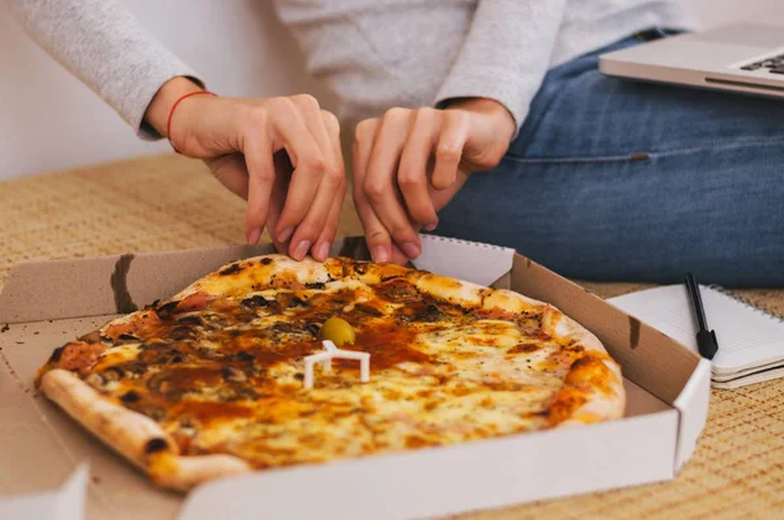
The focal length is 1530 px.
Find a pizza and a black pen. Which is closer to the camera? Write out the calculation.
Pizza: pixel (324, 406), depth ≈ 81.9 cm
Black pen: pixel (702, 325), depth ≈ 101.3 cm
Comparison: 81.9 < 101.3
Answer: pizza
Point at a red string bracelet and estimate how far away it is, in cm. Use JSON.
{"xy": [175, 107], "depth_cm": 109.7}
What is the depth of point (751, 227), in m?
1.191
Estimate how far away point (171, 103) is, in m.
1.118
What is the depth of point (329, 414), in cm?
80.9
